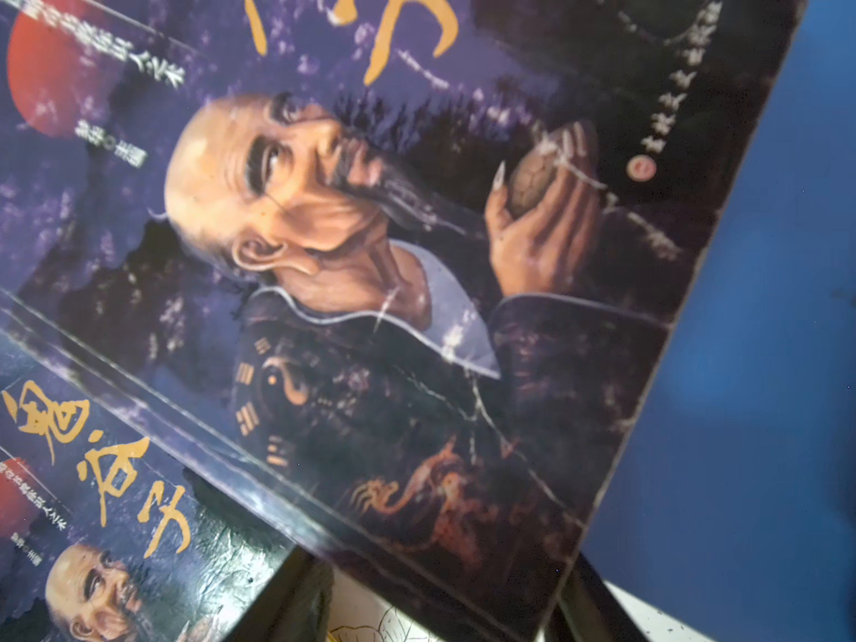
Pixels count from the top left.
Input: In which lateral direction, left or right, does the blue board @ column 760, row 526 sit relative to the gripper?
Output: right
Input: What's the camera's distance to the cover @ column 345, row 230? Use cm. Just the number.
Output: 8
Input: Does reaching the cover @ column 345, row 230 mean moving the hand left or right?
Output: left
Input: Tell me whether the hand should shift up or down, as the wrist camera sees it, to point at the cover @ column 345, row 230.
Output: up
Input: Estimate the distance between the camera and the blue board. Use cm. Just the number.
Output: 9
